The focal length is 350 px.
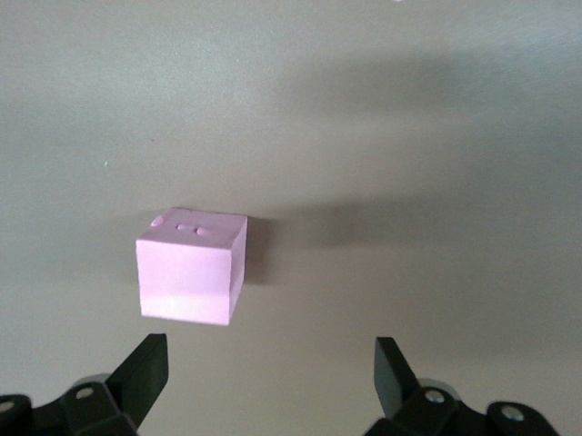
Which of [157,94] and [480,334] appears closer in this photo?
[157,94]

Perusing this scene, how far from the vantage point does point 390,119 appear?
245 mm

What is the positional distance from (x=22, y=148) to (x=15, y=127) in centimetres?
1.6

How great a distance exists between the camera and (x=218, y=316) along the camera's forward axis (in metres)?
0.242

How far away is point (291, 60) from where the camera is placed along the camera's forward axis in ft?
0.769

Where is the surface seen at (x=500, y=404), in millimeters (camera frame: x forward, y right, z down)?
(102, 60, 54)

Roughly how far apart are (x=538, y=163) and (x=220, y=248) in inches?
9.08

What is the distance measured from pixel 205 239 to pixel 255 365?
6.28 inches

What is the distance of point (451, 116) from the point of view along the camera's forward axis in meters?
0.242

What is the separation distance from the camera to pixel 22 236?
0.970ft

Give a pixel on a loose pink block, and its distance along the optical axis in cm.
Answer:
[191,268], 23.0 cm

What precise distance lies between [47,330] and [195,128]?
9.75 inches

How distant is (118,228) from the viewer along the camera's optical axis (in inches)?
11.34

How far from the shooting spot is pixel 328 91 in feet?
0.789

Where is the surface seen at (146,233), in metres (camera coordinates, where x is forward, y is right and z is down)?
(0.234, -0.098, 0.008)

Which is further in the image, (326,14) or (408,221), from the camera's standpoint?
(408,221)

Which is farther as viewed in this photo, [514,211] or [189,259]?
[514,211]

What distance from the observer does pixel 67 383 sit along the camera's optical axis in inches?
13.97
